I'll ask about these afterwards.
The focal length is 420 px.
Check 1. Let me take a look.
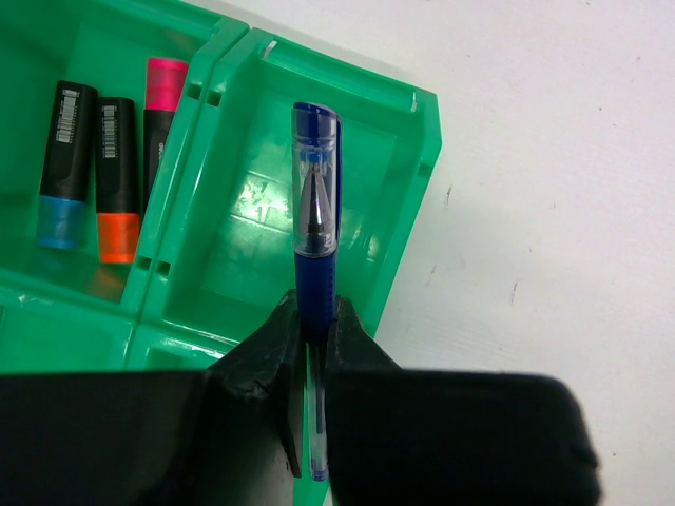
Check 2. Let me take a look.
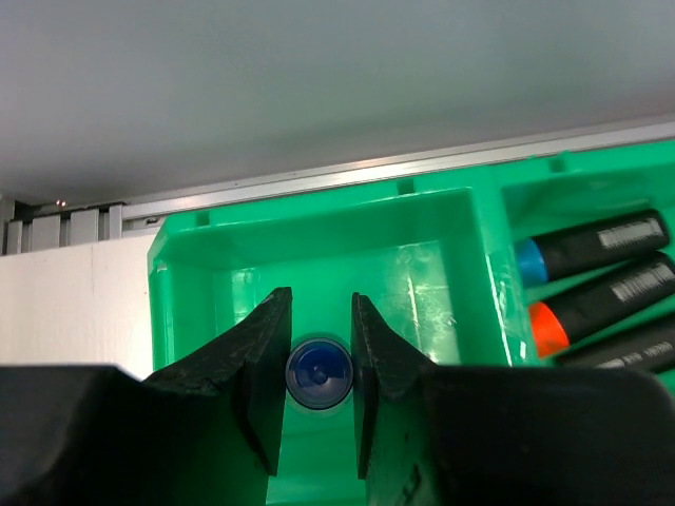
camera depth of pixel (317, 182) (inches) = 11
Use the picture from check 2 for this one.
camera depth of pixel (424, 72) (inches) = 9
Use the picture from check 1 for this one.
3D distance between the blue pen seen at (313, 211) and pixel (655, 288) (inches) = 13
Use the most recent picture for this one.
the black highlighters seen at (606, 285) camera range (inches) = 9
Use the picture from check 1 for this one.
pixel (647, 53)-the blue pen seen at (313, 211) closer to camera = blue pen seen at (313, 211)
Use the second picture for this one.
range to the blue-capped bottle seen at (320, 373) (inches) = 5
